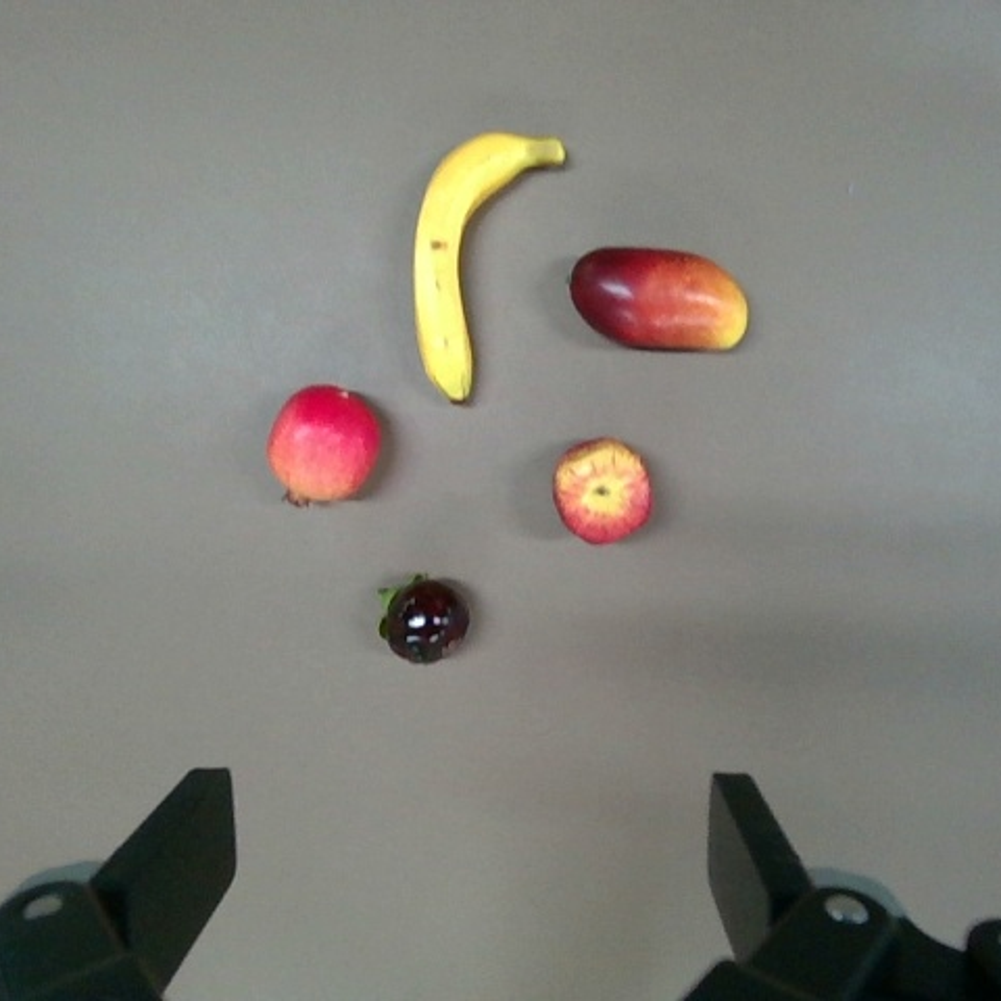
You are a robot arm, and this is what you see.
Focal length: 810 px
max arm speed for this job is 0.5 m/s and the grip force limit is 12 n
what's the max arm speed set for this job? the max arm speed is 0.5 m/s.
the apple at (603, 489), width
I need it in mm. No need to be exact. 65 millimetres
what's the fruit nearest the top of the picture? a banana
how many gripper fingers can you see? two
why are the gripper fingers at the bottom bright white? they're not white, the gripper fingers are black.
